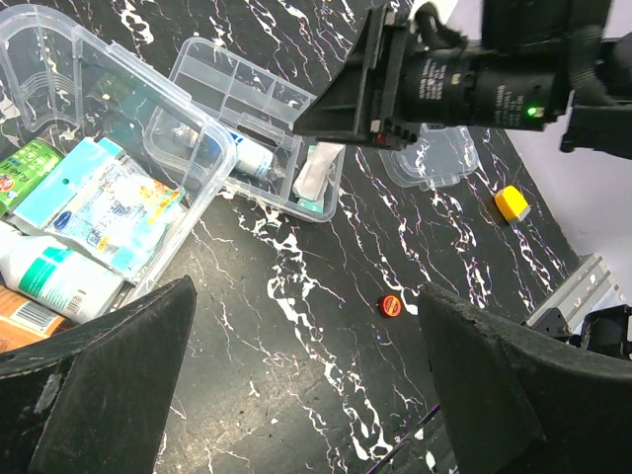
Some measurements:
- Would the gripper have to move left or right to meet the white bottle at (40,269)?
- Left
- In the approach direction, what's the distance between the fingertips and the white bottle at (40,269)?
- Roughly 7.3 cm
